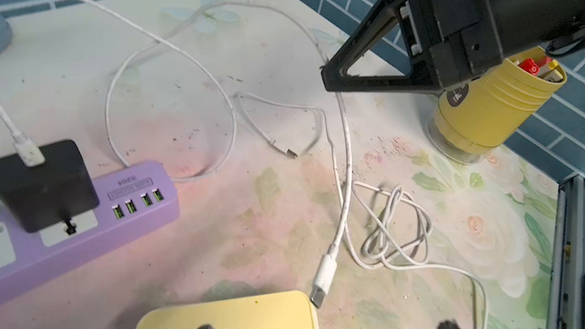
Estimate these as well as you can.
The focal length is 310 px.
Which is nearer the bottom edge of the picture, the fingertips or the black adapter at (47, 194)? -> The fingertips
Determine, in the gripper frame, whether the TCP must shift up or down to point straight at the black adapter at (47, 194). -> Down
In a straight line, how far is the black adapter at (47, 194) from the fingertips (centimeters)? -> Approx. 21.7 centimeters
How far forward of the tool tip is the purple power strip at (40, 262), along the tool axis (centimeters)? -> Approx. 9.9 centimeters
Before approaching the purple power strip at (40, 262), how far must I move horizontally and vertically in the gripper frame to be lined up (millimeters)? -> 198 millimeters left and 74 millimeters down
